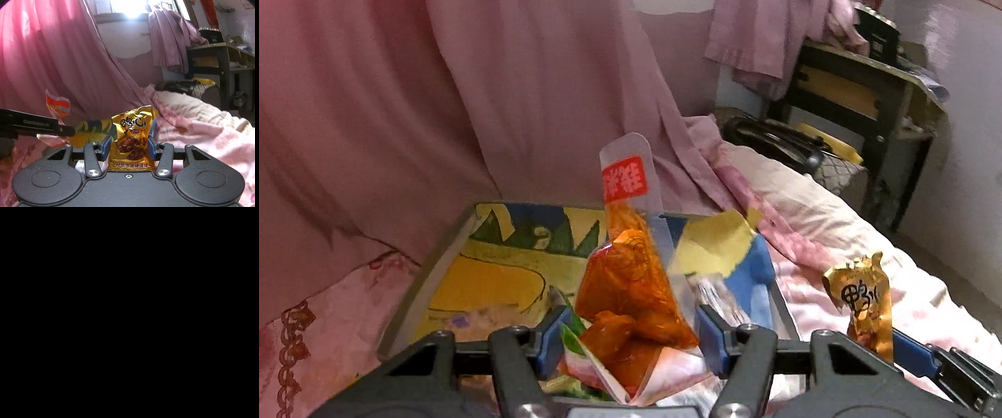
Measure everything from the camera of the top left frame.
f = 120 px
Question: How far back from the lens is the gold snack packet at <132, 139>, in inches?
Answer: roughly 5 in

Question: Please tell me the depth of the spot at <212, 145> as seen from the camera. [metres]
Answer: roughly 0.23 m

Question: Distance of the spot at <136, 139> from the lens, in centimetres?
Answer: roughly 14 cm

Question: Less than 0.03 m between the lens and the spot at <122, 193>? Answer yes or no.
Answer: no

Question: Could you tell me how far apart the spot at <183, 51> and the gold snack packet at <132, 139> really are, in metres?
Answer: roughly 0.73 m

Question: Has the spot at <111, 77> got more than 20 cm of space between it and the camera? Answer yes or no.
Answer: yes

